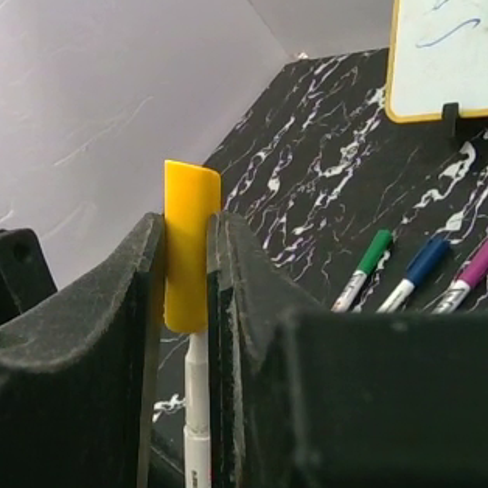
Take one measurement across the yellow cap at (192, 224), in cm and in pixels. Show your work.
Actual size ≈ 4.0 cm
Opposite edges: (192, 165), (192, 331)
Apparent size = 331 - 165 = 166 px
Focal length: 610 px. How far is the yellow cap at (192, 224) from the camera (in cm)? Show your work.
Distance from the camera = focal length * actual size / apparent size = 610 * 4.0 / 166 = 14.7 cm
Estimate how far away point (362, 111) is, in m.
0.676
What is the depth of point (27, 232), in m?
0.215
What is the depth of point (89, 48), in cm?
77.8
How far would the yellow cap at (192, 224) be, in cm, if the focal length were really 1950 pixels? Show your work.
Distance from the camera = focal length * actual size / apparent size = 1950 * 4.0 / 166 = 47.0 cm
